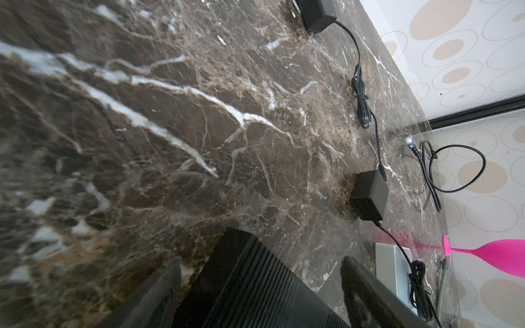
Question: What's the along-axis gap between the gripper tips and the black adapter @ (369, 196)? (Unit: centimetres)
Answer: ~10.8 cm

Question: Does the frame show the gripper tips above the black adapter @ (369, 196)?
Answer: No

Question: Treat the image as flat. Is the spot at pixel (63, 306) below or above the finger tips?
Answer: Below

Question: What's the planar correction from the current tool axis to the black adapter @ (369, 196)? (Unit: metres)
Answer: Right 0.126 m, down 0.036 m

